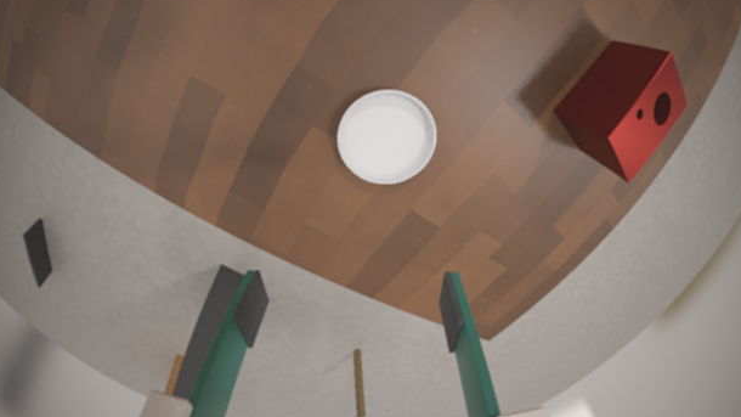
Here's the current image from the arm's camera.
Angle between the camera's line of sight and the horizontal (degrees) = 59
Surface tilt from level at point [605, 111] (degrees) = 90
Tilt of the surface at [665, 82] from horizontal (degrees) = 0
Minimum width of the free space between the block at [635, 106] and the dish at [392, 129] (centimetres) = 10
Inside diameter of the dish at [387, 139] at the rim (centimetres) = 6
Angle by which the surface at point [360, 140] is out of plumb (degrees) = 90
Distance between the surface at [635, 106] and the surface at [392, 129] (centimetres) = 17
